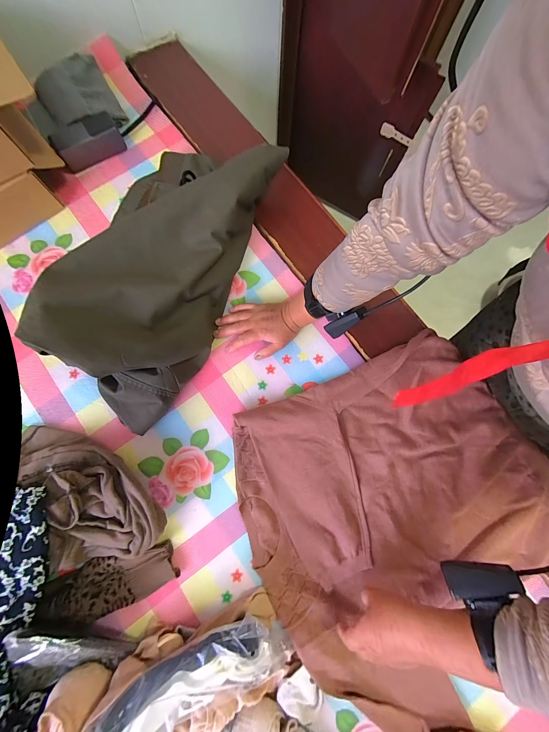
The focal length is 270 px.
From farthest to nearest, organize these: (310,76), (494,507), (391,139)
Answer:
(310,76) > (391,139) > (494,507)

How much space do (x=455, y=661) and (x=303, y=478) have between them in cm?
24.9

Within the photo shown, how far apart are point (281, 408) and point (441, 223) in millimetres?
335

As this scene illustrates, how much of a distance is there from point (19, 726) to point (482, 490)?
75.7 cm

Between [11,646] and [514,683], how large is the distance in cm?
56.4

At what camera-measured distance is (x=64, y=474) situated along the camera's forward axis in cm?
39.6

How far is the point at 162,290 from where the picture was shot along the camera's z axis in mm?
400

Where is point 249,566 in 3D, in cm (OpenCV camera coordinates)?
(-4.2, 33.8, 44.8)

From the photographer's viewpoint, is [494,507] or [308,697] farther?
[494,507]

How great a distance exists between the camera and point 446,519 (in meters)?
0.447

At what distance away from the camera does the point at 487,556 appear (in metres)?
0.427

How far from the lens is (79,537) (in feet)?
1.319

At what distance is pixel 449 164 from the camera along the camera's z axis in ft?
0.633

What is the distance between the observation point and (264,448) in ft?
1.540

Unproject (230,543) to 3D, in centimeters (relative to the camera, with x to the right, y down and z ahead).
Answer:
(-7.4, 30.1, 45.1)

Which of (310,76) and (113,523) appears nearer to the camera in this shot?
(113,523)

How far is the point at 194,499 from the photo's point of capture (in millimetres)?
464

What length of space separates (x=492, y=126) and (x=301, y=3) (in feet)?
4.056

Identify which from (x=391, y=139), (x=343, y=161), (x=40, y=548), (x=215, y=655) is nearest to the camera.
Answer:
(x=215, y=655)

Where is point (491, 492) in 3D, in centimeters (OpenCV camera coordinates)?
(37.3, 21.7, 45.6)

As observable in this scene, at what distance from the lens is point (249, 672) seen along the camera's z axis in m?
0.351

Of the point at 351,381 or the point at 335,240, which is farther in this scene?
the point at 335,240

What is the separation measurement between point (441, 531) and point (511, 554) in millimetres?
113
